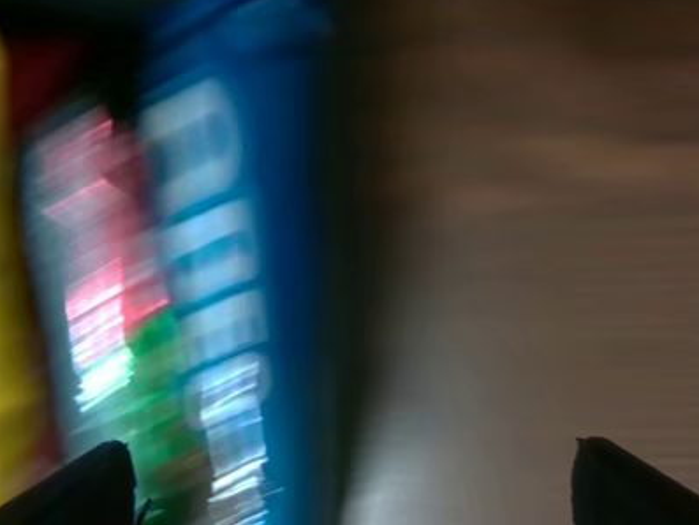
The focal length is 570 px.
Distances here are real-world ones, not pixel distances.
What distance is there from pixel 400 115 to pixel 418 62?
0.017m

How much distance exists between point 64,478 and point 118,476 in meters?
0.012

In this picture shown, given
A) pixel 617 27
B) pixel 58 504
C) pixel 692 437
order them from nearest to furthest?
1. pixel 58 504
2. pixel 617 27
3. pixel 692 437

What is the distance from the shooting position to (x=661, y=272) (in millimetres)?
188

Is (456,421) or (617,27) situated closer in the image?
(617,27)

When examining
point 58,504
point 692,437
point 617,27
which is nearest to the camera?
point 58,504

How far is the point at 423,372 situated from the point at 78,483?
0.473 ft

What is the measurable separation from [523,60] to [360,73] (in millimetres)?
52

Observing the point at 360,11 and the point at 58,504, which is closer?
the point at 58,504

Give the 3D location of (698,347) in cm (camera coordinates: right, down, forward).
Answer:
(11.8, 2.9, 19.2)

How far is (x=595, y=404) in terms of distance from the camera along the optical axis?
200 millimetres

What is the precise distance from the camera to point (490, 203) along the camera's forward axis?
19.0cm

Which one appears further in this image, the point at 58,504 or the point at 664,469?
the point at 664,469

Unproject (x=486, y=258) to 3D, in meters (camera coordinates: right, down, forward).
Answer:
(0.046, -0.001, 0.194)

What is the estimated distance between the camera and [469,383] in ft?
0.669

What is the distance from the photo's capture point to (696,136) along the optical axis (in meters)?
0.179

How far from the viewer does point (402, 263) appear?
0.648 ft

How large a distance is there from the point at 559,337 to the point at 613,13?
104mm

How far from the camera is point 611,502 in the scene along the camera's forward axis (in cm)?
8.1

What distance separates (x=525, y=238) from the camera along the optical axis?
0.191 meters

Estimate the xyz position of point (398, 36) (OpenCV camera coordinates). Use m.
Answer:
(0.016, -0.072, 0.183)

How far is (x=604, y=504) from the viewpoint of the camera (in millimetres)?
83

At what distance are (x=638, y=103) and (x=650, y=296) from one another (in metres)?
0.063
